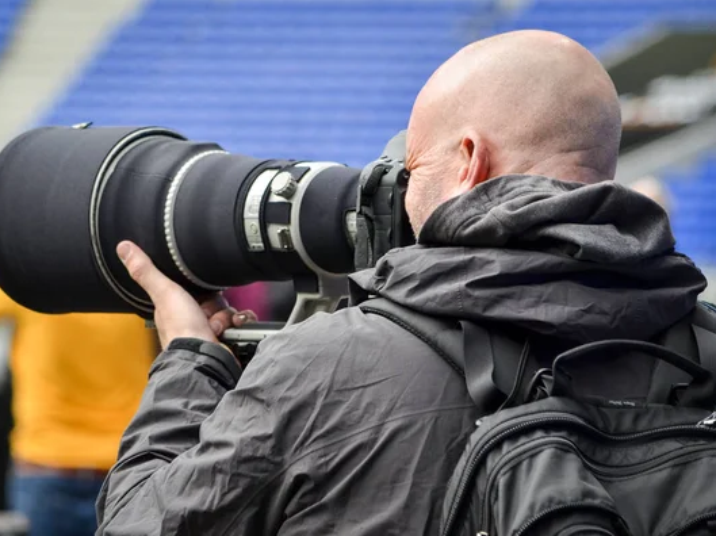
<question>In terms of distance to the camera, which is greater: the large telephoto lens at (154, 211) or the jacket hood at (543, 261)?
[a] the jacket hood [b] the large telephoto lens</question>
<answer>b</answer>
<question>Range to the white lens ring at (172, 219)?
[a] 6.59 m [b] 1.85 m [c] 3.49 m</question>
<answer>b</answer>
